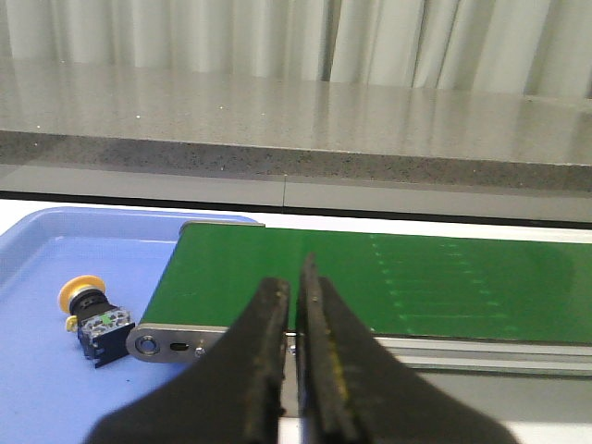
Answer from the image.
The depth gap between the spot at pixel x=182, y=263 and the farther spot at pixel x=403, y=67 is 793 millimeters.
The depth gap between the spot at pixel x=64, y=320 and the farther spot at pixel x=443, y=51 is 758 millimeters.
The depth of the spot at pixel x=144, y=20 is 1121 millimeters.
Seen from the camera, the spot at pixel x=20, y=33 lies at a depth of 1119 millimeters.
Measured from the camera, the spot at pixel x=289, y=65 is 1179 millimeters away.
